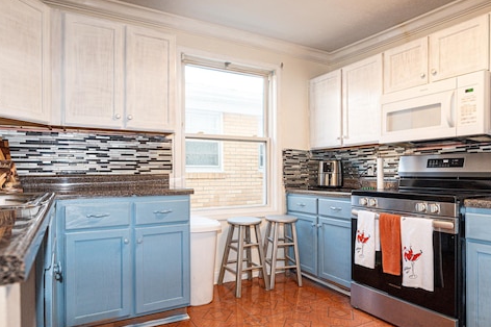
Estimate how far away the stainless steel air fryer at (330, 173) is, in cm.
343.8
